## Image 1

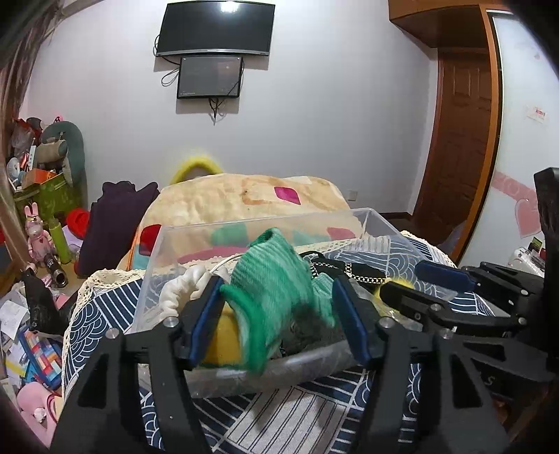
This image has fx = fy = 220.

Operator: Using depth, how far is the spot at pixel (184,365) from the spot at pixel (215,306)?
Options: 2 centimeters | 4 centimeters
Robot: 4 centimeters
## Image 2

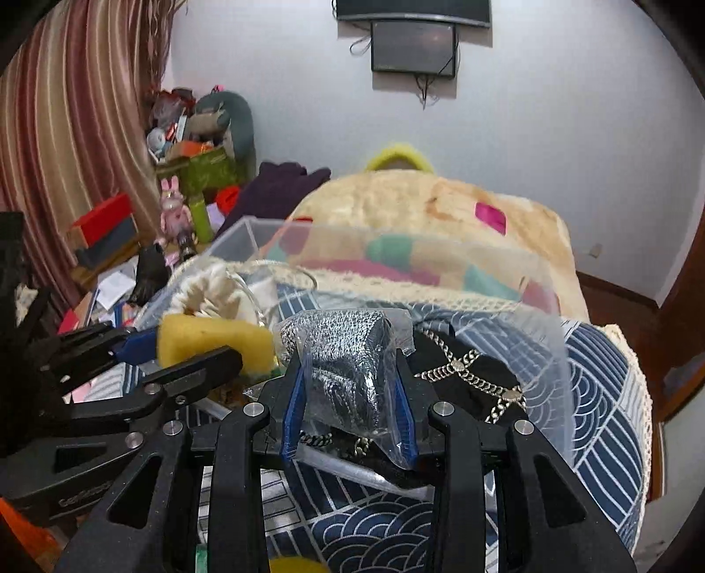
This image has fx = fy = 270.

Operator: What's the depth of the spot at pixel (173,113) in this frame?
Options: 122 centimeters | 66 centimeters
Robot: 122 centimeters
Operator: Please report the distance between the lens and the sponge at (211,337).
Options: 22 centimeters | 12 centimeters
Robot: 12 centimeters
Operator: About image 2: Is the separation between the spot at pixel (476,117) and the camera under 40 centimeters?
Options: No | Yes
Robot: No
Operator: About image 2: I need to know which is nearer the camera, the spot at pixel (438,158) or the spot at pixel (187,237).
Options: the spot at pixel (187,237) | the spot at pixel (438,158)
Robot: the spot at pixel (187,237)
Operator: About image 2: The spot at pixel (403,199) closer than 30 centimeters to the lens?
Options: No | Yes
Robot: No
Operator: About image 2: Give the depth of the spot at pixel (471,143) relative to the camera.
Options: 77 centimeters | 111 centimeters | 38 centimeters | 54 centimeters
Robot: 111 centimeters
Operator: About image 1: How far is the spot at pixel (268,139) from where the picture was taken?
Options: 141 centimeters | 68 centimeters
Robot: 141 centimeters
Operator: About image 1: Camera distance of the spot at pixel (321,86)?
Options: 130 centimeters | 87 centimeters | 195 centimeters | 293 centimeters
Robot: 130 centimeters
